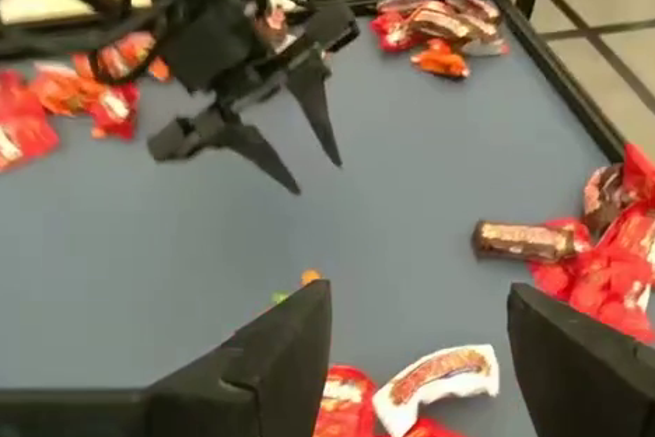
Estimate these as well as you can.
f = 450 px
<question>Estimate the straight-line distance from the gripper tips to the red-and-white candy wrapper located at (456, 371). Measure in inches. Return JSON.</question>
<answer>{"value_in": 9.5}</answer>
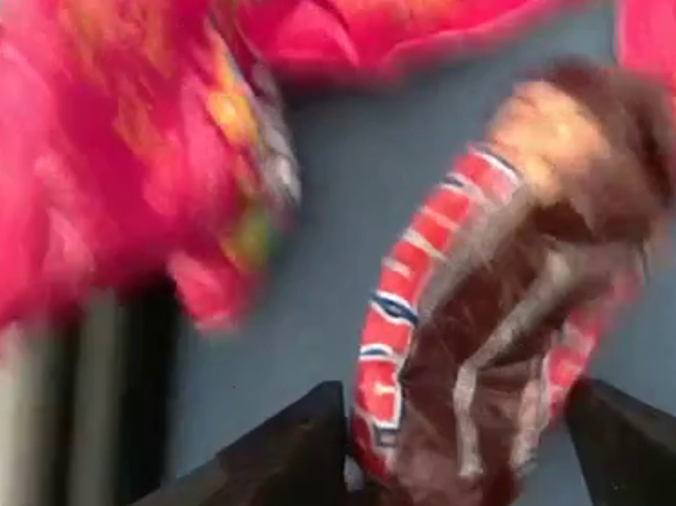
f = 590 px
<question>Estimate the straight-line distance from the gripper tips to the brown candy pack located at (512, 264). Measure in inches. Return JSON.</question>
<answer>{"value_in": 1.4}</answer>
